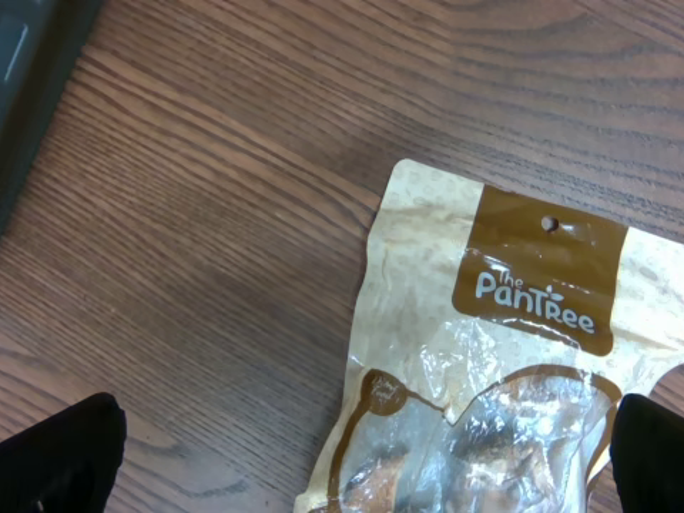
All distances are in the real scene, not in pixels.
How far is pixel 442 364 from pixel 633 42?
17.3 centimetres

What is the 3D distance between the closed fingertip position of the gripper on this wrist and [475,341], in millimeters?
115

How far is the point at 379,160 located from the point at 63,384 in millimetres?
207

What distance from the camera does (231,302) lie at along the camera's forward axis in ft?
0.783

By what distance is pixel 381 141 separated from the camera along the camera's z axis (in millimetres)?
225

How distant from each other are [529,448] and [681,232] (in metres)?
0.122

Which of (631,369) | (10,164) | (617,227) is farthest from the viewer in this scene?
(10,164)

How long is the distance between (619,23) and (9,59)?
0.269 meters

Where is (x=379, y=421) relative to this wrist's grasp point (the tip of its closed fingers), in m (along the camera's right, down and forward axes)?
(0.015, 0.043, 0.120)

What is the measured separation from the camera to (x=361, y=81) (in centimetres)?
22.6

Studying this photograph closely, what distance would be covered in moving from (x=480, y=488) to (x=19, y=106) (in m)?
0.272

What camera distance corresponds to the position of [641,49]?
20.8 centimetres

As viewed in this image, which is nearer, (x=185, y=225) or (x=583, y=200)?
(x=583, y=200)

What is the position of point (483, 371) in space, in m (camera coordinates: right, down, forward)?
(0.061, 0.050, 0.197)

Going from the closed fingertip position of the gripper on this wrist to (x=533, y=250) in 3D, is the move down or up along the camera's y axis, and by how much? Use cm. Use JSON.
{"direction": "up", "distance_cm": 3.7}

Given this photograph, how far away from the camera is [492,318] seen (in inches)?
7.65

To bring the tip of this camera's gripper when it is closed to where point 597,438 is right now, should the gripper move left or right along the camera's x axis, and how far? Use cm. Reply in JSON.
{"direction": "right", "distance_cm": 4.8}

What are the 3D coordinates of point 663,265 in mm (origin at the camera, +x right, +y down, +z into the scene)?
(147, 4, 204)

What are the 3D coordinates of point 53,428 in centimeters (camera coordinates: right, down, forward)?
(-4.8, 2.8, 7.7)

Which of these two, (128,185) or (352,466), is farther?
(128,185)

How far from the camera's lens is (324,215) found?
0.756 feet

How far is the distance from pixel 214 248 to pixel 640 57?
0.224 meters

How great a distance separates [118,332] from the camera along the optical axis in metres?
0.249

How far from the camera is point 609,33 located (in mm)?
210

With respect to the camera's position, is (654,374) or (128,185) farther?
(128,185)

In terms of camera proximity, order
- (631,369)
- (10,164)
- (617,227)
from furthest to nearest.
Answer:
1. (10,164)
2. (617,227)
3. (631,369)

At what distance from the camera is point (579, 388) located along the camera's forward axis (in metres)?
0.191
